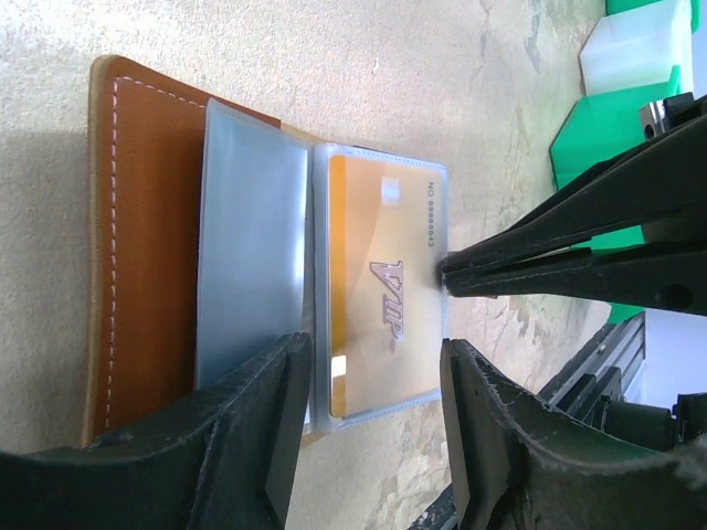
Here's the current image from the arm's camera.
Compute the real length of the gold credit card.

about 8.7 cm

